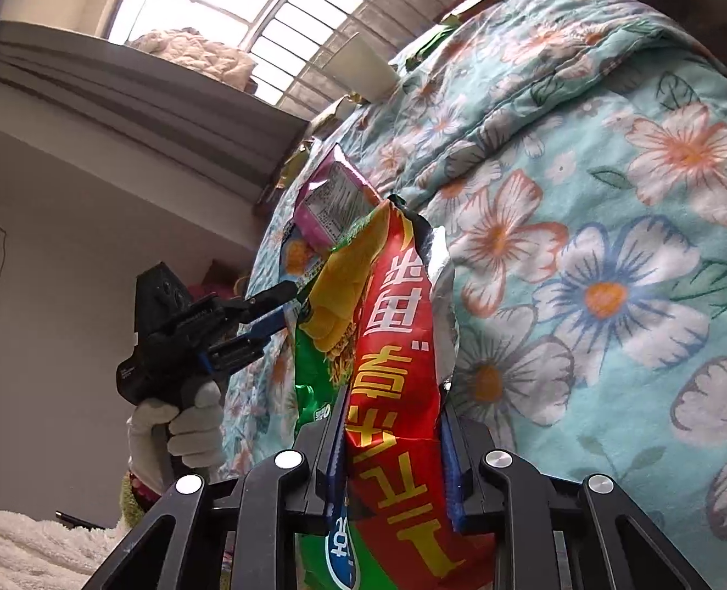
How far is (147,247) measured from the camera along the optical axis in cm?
129.8

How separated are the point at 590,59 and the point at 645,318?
0.165 metres

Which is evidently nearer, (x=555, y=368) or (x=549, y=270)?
(x=555, y=368)

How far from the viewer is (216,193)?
140.6 cm

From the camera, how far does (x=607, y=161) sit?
122mm

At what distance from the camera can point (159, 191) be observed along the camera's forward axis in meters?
1.207

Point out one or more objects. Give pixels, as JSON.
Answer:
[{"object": "white towel", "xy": [21, 551]}]

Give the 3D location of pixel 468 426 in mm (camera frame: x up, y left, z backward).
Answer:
(-39, -31, -91)

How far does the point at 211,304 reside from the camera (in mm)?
223

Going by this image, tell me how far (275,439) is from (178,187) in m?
1.387

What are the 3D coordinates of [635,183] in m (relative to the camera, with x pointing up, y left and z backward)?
(0.052, -0.117, -0.107)

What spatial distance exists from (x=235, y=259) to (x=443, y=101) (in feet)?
4.434

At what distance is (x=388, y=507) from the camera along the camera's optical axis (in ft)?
0.272

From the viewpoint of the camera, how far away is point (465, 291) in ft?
0.544

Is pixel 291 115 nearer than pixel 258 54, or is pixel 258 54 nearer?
pixel 291 115

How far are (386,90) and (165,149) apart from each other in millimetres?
1362

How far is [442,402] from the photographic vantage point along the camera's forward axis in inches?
4.06

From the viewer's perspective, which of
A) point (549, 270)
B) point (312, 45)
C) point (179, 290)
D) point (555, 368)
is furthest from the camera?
point (312, 45)
